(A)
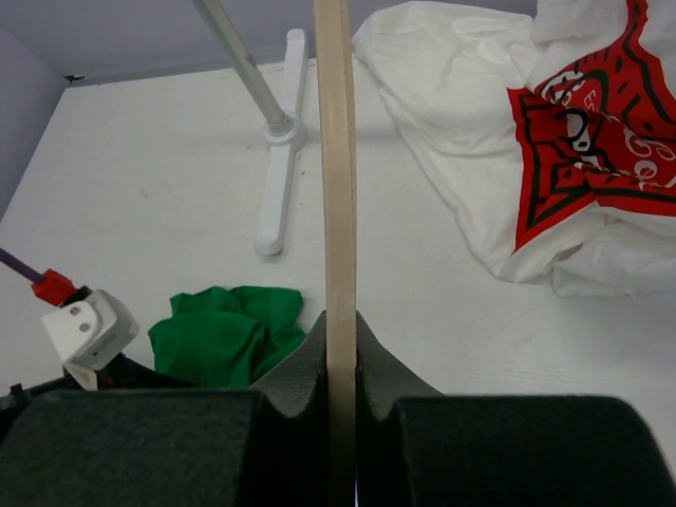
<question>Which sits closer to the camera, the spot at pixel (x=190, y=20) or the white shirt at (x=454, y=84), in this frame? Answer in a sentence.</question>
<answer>It looks like the white shirt at (x=454, y=84) is nearer.</answer>
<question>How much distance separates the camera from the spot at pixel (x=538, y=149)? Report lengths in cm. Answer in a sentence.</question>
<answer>The camera is 44.9 cm from the spot at pixel (x=538, y=149).</answer>
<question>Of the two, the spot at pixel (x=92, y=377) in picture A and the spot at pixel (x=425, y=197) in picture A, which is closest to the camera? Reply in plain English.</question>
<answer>The spot at pixel (x=92, y=377) in picture A, by the look of it.</answer>
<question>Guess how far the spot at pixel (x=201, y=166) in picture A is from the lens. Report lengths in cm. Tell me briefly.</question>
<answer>62.3 cm.</answer>
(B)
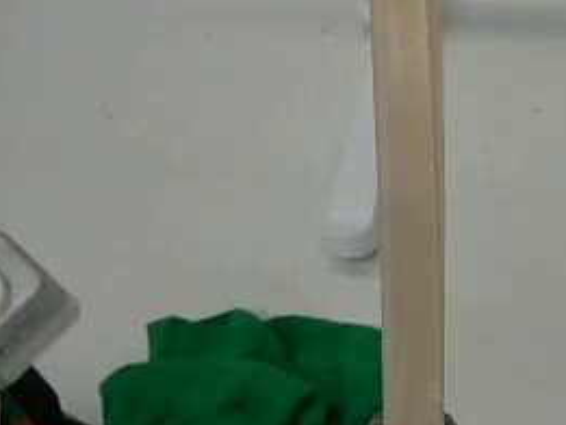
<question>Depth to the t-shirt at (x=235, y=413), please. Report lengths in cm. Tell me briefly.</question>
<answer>Maybe 44.9 cm.</answer>
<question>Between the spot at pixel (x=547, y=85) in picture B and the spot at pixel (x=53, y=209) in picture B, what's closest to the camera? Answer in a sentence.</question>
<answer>The spot at pixel (x=547, y=85) in picture B is nearer.</answer>
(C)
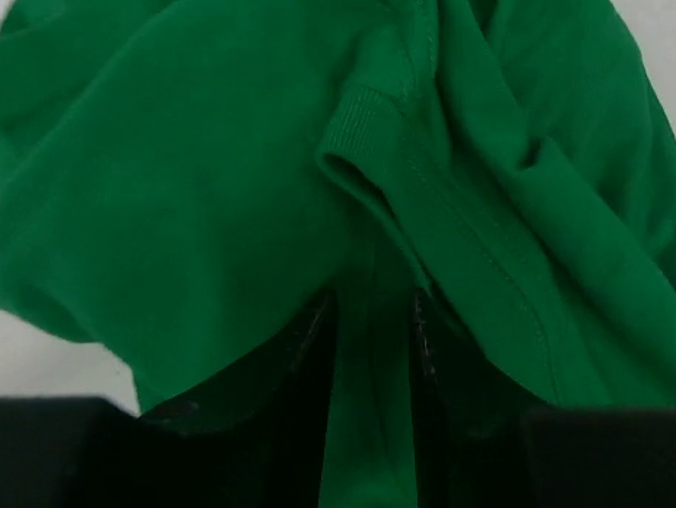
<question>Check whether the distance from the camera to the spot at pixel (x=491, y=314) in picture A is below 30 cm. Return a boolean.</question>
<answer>false</answer>
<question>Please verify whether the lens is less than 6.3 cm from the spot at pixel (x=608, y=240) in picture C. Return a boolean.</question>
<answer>false</answer>
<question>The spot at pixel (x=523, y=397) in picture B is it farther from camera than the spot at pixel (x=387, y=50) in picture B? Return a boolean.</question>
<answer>true</answer>
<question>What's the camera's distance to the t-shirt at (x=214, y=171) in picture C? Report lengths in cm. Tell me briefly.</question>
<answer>15.5 cm, roughly.</answer>
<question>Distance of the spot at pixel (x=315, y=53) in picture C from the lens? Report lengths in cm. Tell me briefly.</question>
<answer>Roughly 15.2 cm.</answer>
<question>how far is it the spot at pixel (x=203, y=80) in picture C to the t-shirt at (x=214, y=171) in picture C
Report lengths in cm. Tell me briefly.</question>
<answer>roughly 2.4 cm</answer>
